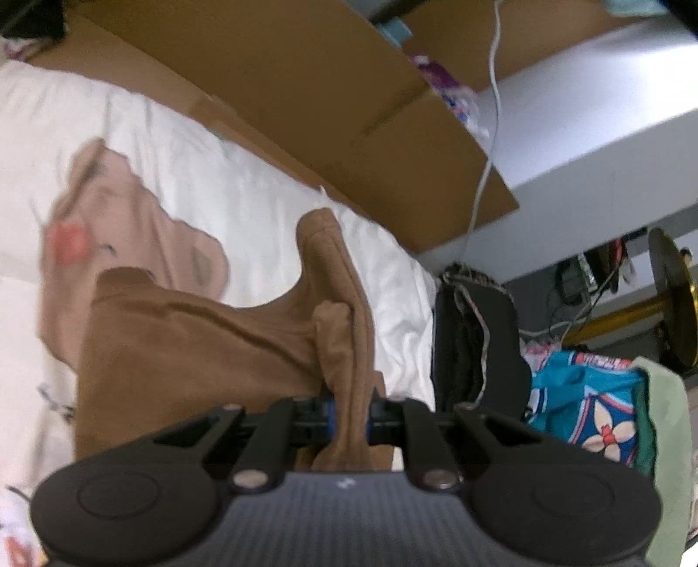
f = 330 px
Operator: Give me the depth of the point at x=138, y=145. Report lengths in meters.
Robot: About 0.242m.
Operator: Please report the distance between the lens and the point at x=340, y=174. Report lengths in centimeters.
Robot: Approximately 46.4cm.
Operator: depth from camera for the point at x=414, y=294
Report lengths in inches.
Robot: The camera is 19.1in from the point at x=414, y=294.
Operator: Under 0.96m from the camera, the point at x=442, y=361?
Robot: yes
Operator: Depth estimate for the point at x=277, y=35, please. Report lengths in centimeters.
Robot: The depth is 29.9cm.
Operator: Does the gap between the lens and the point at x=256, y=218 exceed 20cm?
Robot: yes
